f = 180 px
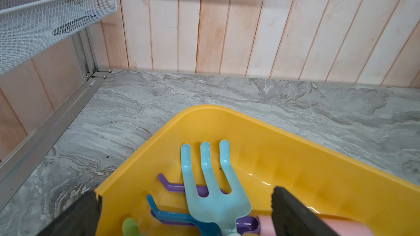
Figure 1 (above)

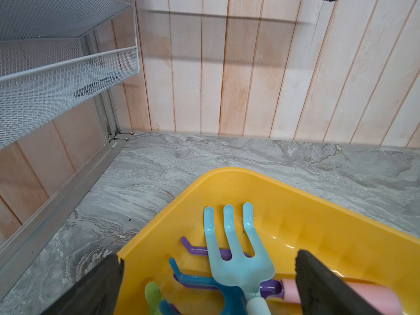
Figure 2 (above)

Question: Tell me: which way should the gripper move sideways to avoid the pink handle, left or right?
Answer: Left.

